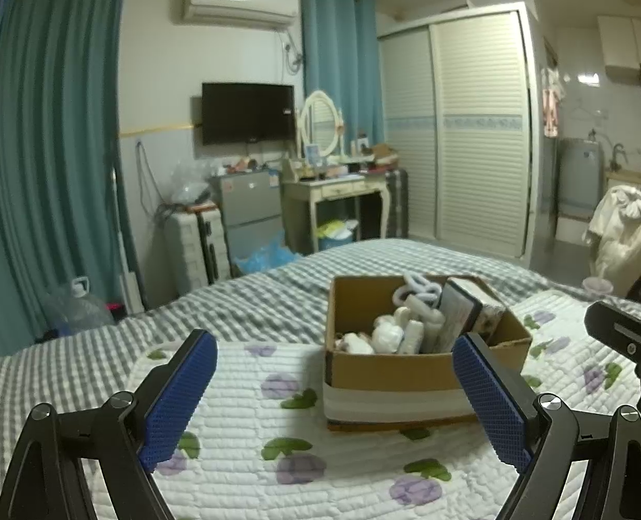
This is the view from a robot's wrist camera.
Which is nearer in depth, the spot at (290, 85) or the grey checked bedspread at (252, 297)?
the grey checked bedspread at (252, 297)
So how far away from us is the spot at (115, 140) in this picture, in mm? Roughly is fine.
about 1540 mm
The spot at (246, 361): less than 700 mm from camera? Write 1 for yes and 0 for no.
1
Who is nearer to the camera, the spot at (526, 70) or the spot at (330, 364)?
the spot at (330, 364)
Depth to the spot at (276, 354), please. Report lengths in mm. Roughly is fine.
about 411 mm
